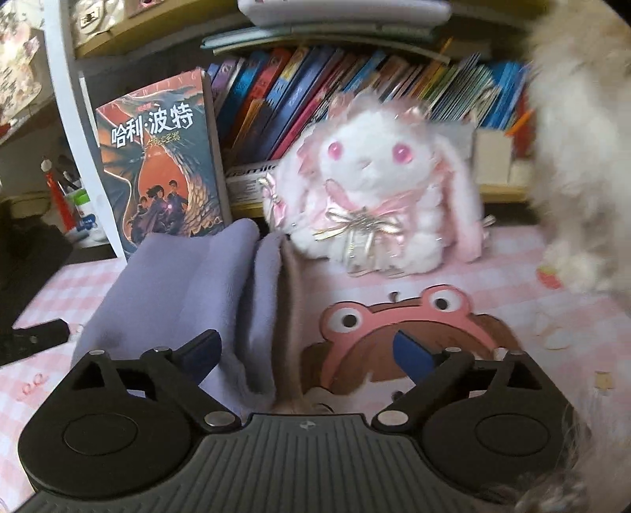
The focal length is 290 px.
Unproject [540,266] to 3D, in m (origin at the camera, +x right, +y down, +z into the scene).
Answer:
(0.268, 0.004, 0.256)

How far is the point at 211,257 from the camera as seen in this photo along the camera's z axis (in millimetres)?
269

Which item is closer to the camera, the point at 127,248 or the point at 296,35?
the point at 296,35

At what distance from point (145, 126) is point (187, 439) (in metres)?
0.345

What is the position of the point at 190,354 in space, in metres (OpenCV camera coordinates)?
(-0.042, 0.034, 0.099)

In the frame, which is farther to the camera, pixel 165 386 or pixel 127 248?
pixel 127 248

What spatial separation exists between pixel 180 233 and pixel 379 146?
24.6cm

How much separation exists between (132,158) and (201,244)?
0.148 meters

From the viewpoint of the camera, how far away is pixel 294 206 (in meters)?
0.305

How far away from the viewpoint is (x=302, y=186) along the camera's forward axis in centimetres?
29.3

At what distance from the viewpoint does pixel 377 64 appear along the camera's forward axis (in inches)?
12.01

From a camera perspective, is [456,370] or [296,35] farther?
[296,35]

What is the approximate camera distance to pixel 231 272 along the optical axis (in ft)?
0.758

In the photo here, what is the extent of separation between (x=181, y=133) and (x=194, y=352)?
0.274 metres

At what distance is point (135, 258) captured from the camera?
0.286 metres

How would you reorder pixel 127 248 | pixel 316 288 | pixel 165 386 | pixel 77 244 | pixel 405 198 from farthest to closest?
pixel 77 244 > pixel 127 248 > pixel 316 288 > pixel 405 198 > pixel 165 386

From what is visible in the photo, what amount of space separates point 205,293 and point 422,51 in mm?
348

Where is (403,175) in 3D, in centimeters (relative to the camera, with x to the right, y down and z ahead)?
(8.5, -7.6, 23.7)

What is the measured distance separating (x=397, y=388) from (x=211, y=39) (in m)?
0.422

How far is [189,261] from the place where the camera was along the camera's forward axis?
0.277m

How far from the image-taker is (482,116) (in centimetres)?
33.0

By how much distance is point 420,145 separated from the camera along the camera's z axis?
228 mm

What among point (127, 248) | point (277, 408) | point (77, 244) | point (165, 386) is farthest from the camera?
point (77, 244)
